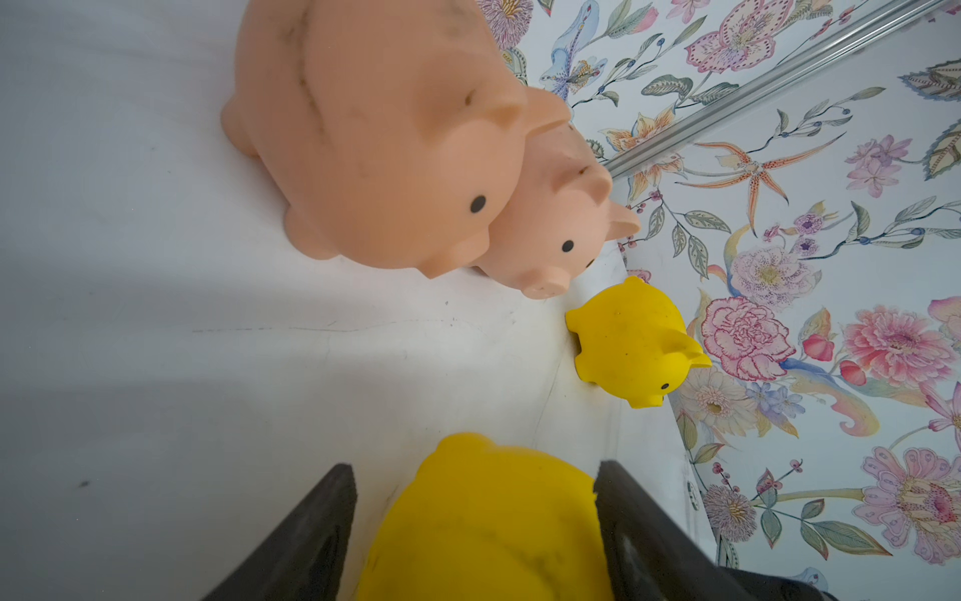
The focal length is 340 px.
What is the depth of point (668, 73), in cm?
60.9
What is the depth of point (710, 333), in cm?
68.2
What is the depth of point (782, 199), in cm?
63.4
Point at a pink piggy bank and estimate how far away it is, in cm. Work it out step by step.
Position in the image: (555, 224)
Edges: (482, 269), (604, 168)
Span in pixels = √((604 - 482)² + (269 - 168)²) = 158 px
Actual span ≈ 9.1 cm
Depth = focal length × actual span / span in pixels = 340 × 9.1 / 158 = 19.6 cm
